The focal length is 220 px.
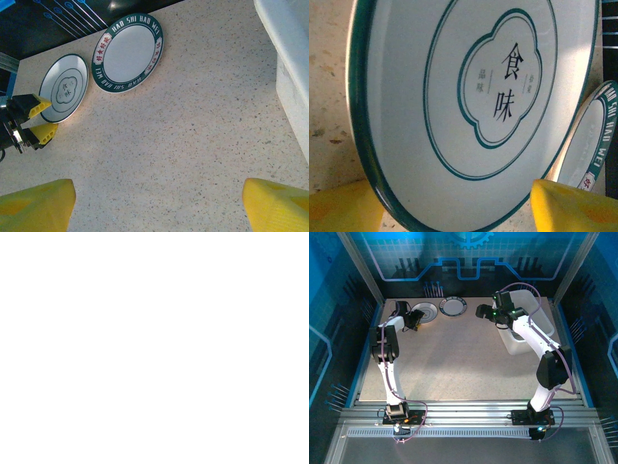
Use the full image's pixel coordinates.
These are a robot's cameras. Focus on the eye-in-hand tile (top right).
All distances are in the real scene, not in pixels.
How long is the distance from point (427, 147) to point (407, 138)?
0.012 m

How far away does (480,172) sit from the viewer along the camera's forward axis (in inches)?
5.18

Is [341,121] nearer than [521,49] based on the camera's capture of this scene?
Yes

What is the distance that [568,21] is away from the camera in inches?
5.89

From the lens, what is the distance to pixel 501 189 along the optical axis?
0.153 m

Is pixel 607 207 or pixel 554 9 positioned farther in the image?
pixel 554 9

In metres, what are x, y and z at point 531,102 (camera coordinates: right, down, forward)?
(0.046, -0.009, 0.150)

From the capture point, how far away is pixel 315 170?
0.071 m

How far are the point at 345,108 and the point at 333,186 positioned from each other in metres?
0.029

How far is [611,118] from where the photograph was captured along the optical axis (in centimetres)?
29.9

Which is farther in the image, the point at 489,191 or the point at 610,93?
the point at 610,93

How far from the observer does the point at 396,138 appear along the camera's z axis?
0.267ft

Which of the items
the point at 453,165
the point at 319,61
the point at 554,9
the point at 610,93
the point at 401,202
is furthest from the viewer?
the point at 610,93

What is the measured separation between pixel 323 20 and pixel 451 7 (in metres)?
0.045

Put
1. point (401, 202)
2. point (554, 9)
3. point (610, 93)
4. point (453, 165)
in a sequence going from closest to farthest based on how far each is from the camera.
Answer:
point (401, 202) → point (453, 165) → point (554, 9) → point (610, 93)

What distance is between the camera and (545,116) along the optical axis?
170mm

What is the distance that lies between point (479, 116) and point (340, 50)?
72mm

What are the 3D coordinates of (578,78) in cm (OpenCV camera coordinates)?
(9.2, -3.0, 17.7)

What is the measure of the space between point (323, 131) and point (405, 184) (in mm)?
38

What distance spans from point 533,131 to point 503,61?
0.226ft

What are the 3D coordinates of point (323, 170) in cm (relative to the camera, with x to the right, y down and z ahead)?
(-4.8, 1.9, 7.3)

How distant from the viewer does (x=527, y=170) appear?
174 mm

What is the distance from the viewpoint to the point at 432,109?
0.093 m
